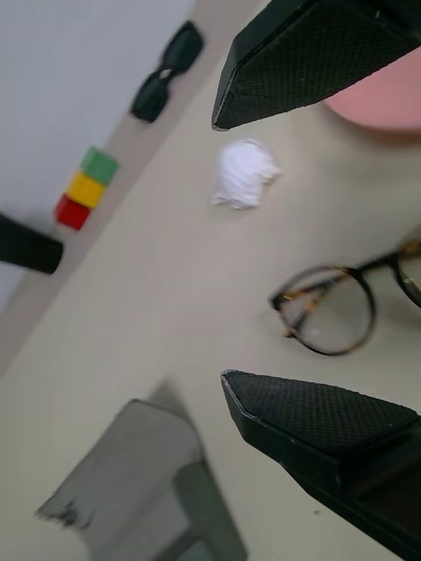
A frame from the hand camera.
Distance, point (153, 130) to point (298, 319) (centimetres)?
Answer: about 39.9 cm
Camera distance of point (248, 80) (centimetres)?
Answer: about 7.7 cm
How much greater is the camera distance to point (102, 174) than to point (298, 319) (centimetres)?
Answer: about 30.7 cm
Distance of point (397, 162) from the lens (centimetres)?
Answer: about 19.7 cm
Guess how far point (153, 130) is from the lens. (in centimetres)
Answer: about 49.6 cm
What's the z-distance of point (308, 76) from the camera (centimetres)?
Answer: about 7.5 cm
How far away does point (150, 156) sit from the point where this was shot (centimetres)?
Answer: about 47.0 cm
